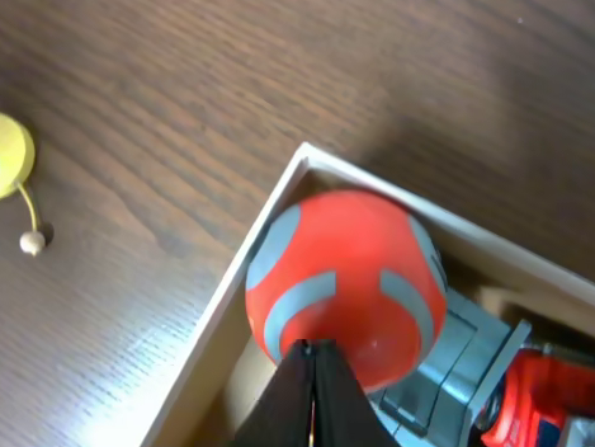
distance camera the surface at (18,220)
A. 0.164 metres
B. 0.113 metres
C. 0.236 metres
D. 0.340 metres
C
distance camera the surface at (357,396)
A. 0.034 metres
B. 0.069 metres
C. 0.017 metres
B
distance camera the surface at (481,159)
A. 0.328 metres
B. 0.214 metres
B
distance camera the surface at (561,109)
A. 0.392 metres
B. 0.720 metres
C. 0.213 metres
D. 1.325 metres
C
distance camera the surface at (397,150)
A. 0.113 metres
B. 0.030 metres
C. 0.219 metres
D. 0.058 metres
C
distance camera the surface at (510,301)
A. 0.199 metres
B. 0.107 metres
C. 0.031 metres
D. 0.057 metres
A
